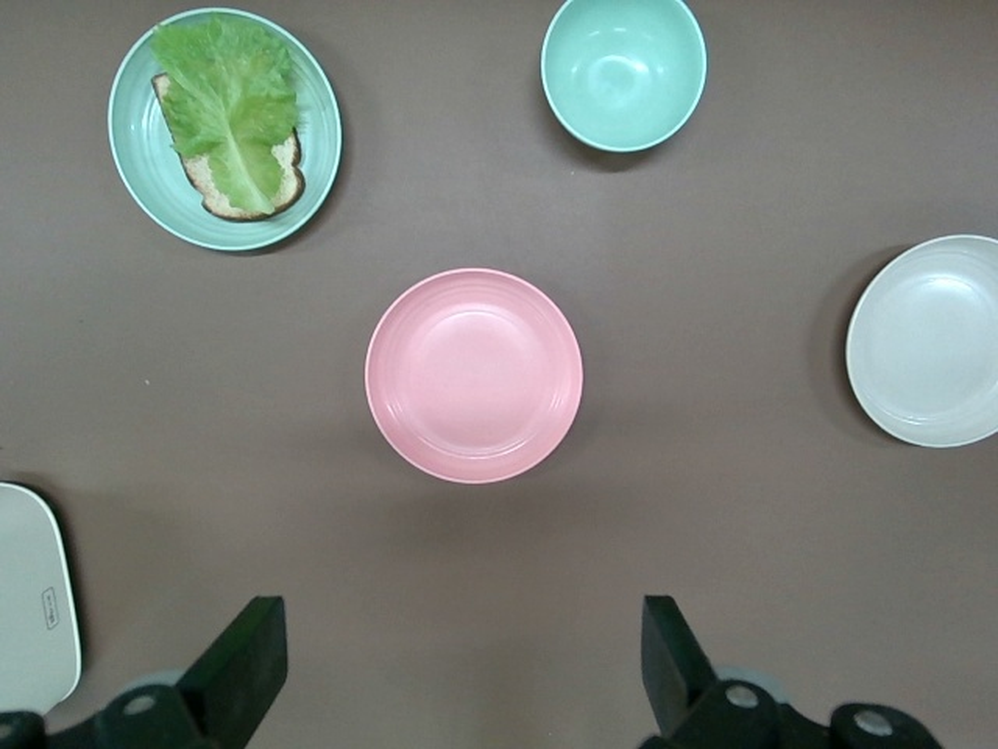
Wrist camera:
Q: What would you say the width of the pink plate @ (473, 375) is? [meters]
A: 0.197
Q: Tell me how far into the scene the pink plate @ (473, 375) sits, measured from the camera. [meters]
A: 0.572
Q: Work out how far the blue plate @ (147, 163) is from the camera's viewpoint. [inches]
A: 21.1
